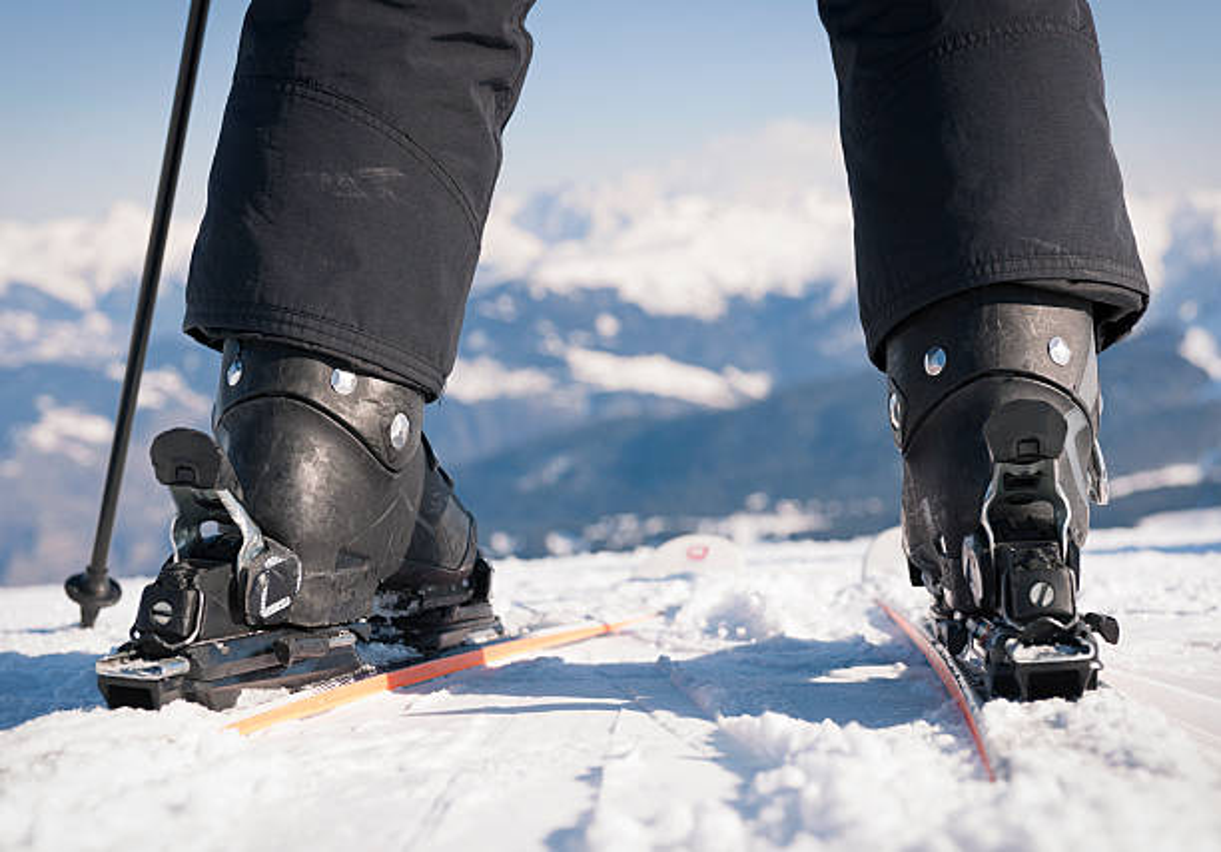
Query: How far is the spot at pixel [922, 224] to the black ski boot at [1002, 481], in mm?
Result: 187
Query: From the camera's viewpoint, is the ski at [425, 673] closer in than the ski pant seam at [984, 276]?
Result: no
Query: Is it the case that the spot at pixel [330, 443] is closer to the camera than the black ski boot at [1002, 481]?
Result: no
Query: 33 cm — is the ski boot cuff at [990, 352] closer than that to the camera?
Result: no
